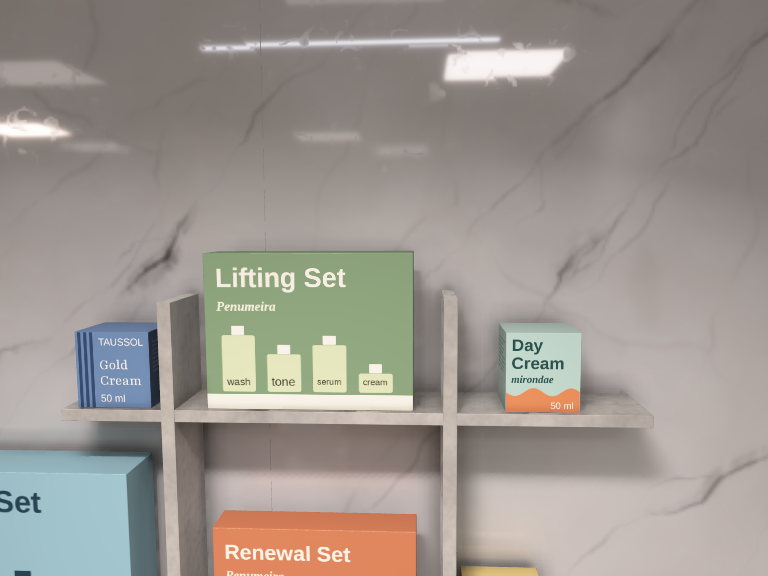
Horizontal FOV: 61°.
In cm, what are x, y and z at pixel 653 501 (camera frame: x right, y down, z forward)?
(43.2, 34.2, 103.3)

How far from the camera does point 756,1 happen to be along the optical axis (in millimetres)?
949

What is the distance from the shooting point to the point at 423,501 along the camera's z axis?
1.05 m

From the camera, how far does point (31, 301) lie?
3.479ft

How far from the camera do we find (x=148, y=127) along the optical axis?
1020 mm

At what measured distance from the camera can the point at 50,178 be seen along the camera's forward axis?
1.04 metres

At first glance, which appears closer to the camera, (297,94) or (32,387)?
(297,94)

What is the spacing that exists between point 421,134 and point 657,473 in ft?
2.15

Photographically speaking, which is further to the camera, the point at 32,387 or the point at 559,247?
the point at 32,387

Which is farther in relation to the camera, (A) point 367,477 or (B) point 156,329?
(A) point 367,477

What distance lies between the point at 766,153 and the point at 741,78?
11.8 cm

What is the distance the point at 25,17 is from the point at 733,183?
1126 mm

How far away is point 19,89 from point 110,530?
0.70m

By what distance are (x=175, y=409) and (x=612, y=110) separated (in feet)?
2.59

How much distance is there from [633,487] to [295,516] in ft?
1.77

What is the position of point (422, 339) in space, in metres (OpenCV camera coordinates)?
(0.061, 0.082, 1.029)

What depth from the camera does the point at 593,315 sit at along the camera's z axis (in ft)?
3.31

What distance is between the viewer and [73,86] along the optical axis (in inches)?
40.19

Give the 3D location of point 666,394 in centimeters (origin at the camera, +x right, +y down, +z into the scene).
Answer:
(44.4, 16.8, 101.5)

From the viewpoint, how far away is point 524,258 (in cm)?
100.7

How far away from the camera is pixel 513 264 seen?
1008mm
